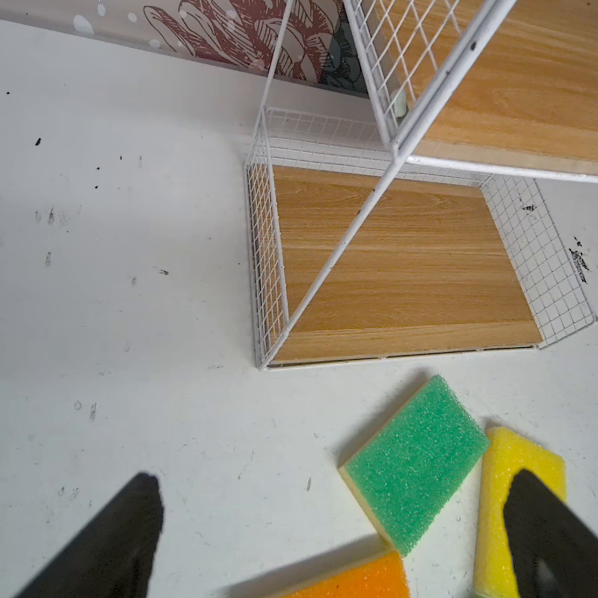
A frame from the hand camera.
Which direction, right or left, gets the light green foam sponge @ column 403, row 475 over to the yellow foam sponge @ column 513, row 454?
right
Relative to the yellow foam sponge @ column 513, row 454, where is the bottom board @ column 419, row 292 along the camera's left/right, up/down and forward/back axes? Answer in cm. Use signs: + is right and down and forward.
[-6.7, -12.2, 5.9]
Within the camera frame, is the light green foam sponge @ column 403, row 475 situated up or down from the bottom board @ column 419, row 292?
down
